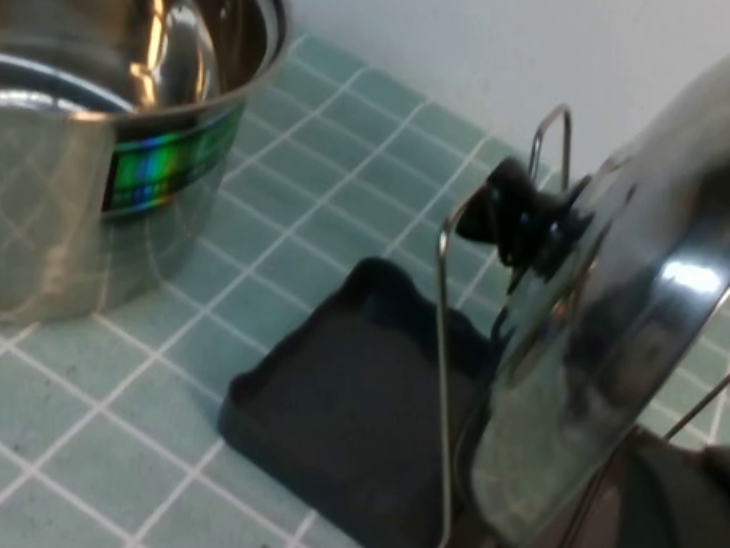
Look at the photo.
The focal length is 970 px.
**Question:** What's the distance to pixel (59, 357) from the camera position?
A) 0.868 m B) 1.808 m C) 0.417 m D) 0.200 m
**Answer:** C

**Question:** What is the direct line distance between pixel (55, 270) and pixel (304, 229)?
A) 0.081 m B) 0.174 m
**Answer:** B

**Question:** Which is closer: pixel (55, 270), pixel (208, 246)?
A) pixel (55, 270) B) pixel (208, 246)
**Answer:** A

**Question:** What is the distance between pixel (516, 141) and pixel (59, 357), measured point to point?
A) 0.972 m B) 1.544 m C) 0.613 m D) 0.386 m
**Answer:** D

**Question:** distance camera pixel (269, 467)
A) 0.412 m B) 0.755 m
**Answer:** A

